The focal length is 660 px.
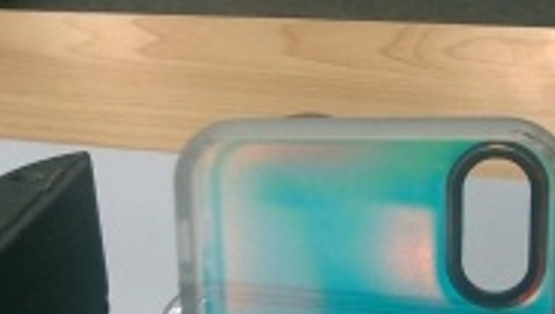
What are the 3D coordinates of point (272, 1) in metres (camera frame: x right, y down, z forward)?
(-0.006, -0.335, 1.450)

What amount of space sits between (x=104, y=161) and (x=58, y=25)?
12.8 centimetres

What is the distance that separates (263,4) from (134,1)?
12.07 inches

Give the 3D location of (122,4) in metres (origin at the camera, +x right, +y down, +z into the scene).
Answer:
(-0.345, -0.340, 1.529)

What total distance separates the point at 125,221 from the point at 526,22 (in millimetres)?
1200

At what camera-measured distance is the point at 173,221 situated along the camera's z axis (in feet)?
0.80

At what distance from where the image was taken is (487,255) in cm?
20.9

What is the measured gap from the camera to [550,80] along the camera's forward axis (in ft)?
0.92

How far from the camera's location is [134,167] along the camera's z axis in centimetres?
26.1

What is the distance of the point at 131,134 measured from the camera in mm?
304

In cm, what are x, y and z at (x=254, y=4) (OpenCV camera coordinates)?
(-4.5, -32.9, 145.5)

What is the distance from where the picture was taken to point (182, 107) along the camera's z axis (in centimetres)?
30.9

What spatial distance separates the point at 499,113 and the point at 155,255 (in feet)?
0.50

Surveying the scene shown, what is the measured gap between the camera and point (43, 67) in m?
0.34

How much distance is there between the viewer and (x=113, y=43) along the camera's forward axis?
34.6 cm

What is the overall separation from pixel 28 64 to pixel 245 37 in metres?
0.11

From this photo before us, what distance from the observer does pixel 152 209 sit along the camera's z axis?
247 mm
